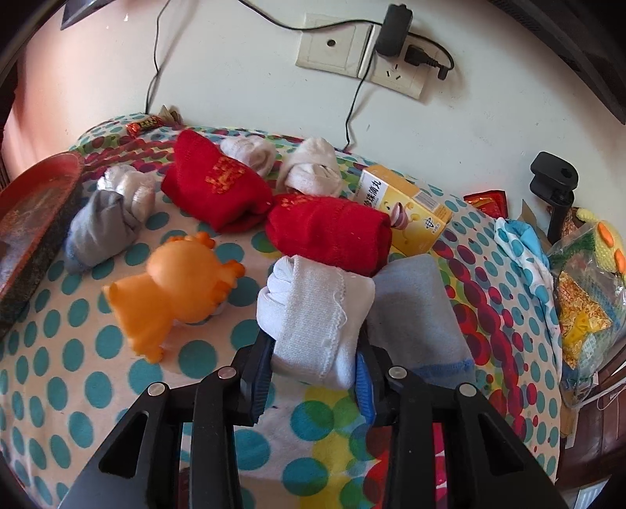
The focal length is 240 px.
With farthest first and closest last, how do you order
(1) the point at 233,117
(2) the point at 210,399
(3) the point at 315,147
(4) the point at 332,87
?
1. (1) the point at 233,117
2. (4) the point at 332,87
3. (3) the point at 315,147
4. (2) the point at 210,399

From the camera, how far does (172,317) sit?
10.6 cm

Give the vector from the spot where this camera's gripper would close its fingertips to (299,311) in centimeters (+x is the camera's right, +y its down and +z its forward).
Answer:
(-0.6, -1.9, -4.0)

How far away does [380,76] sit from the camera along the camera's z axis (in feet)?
0.73

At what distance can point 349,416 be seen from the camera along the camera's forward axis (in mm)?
117

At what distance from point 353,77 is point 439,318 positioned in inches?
11.67

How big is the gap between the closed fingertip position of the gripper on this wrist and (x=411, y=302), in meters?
0.06

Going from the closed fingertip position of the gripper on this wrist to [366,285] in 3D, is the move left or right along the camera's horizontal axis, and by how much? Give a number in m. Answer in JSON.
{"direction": "right", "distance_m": 0.022}

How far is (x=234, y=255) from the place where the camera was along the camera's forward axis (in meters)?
0.17

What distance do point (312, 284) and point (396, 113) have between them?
0.960 feet

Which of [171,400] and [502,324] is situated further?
[502,324]

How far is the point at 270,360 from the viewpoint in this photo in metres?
0.09

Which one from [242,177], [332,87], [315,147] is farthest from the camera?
[332,87]

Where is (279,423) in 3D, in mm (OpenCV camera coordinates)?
(-17, 84, 109)

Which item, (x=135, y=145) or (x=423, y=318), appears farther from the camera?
(x=135, y=145)

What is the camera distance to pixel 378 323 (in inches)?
5.18

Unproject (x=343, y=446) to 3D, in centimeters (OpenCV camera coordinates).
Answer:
(1.7, 9.9, 10.5)

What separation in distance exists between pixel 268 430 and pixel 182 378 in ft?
0.18

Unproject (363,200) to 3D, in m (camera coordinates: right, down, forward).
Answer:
(0.047, -0.060, 0.210)

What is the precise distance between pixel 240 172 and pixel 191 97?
11.30 inches

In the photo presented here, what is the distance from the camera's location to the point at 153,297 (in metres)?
0.10

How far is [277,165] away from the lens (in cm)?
26.5

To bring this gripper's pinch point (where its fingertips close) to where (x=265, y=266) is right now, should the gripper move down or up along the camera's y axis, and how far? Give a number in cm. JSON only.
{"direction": "up", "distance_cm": 3.7}

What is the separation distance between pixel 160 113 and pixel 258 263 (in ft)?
1.25

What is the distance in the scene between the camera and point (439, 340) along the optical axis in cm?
11.9

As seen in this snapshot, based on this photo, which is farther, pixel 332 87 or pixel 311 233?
pixel 332 87

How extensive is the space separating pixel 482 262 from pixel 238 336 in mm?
265
